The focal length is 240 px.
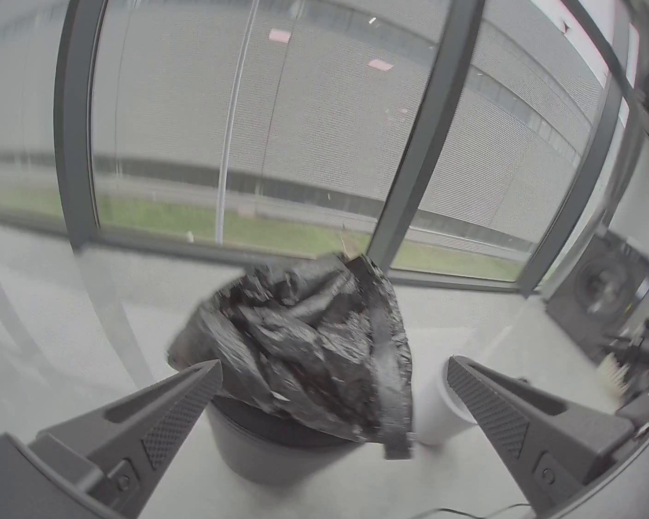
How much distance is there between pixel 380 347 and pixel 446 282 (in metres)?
1.284

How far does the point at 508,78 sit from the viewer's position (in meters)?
0.720

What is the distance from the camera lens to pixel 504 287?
5.000 feet

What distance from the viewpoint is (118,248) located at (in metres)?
0.832

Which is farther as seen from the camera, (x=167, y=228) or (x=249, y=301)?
(x=167, y=228)

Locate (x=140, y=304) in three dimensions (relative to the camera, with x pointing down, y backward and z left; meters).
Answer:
(0.156, -0.675, 0.612)

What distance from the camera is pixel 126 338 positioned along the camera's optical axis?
56.8 centimetres

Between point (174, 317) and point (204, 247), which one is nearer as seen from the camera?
point (174, 317)

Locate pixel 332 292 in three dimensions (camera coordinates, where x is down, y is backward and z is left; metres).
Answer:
(0.046, -0.334, -0.011)

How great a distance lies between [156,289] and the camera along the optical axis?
0.749 m

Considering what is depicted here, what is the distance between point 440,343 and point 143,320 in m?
1.174

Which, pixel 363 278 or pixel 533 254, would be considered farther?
pixel 533 254

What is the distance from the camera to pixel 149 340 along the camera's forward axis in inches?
23.47

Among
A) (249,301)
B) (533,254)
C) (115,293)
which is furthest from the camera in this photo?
(533,254)

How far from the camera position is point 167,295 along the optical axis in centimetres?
74.6

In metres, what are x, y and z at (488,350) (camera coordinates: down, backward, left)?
(0.470, -1.015, -0.819)

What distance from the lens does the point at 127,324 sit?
60.3cm

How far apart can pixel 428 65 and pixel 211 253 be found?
3.778 ft

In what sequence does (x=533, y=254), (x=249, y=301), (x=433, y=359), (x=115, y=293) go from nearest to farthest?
(x=249, y=301)
(x=115, y=293)
(x=433, y=359)
(x=533, y=254)

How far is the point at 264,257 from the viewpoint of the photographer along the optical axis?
41.70 inches

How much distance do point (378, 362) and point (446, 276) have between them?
1.322m

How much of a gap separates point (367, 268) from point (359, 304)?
6.3cm

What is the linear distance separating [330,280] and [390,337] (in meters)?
0.118
